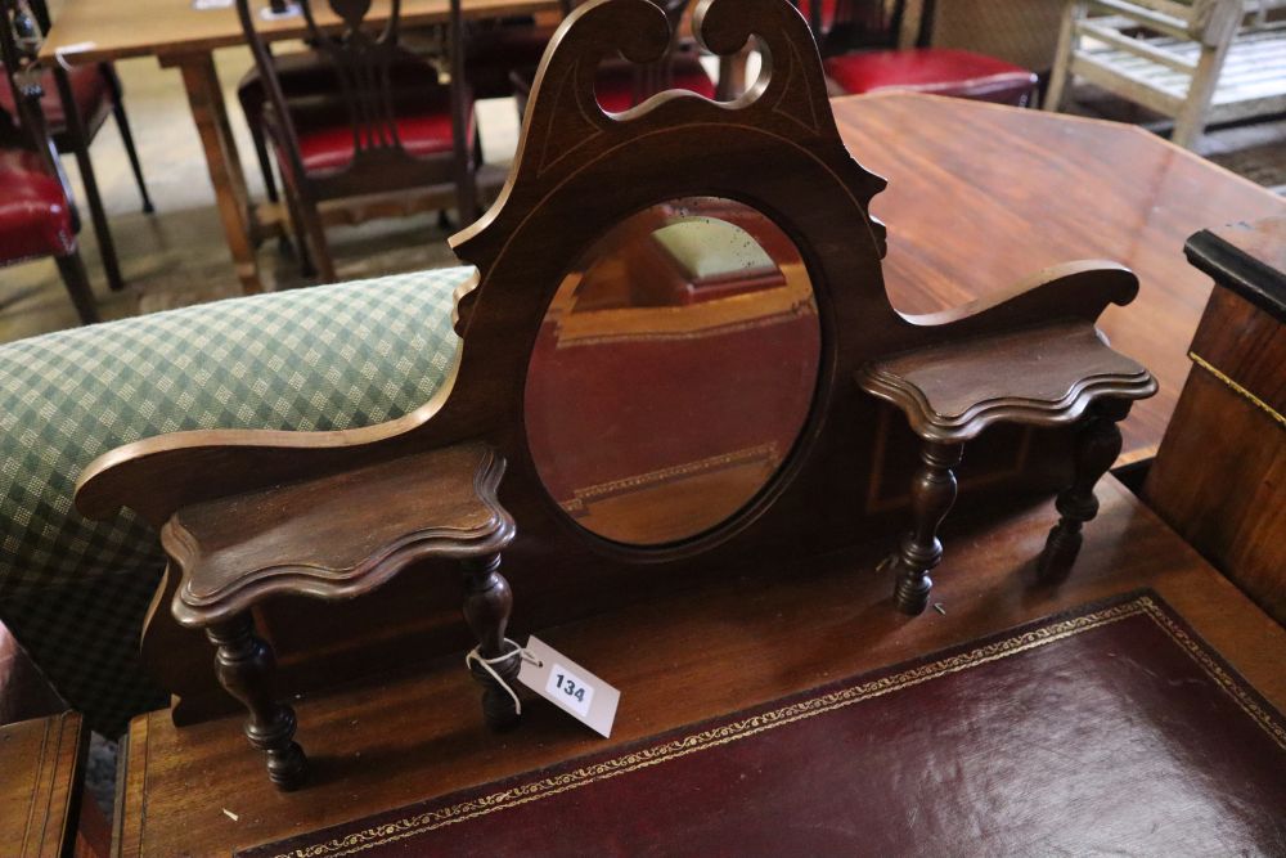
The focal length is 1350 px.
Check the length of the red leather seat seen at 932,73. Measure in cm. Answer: Roughly 46.2 cm.
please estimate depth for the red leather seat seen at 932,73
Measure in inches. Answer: Roughly 115.1 in.
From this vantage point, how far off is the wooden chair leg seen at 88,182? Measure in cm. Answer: Roughly 294.9 cm.
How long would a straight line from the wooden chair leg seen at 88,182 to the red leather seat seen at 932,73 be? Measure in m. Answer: Roughly 1.858 m.
